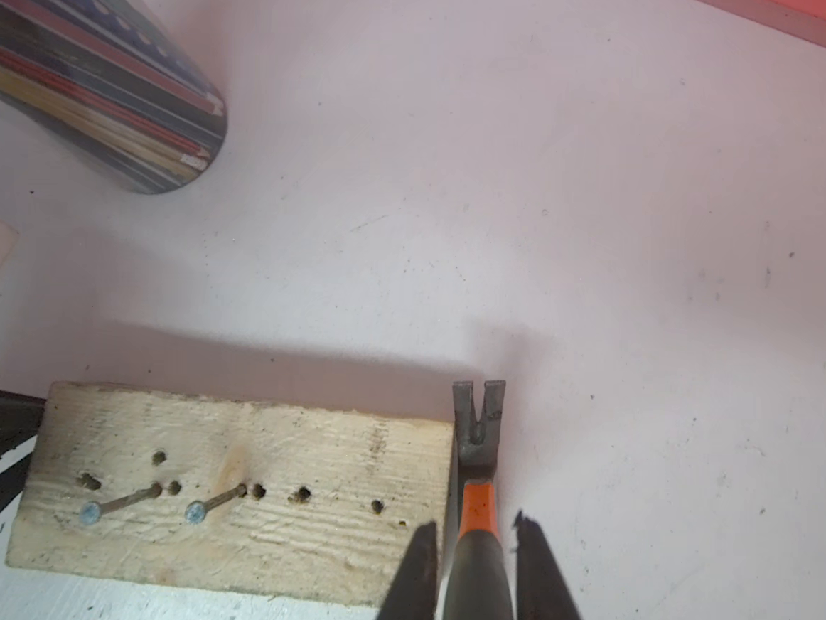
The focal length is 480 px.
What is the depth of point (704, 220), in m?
0.302
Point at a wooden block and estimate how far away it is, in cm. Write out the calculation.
Position in the image: (318, 548)
Edges: (30, 473), (442, 518)
Span in the image = sqrt((442 - 30)^2 + (518 - 473)^2) = 414 px
Real span: about 19.7 cm
Distance from the camera = focal length * real span / span in the image = 480 * 19.7 / 414 = 22.8 cm
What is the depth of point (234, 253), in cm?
29.1
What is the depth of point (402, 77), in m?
0.320
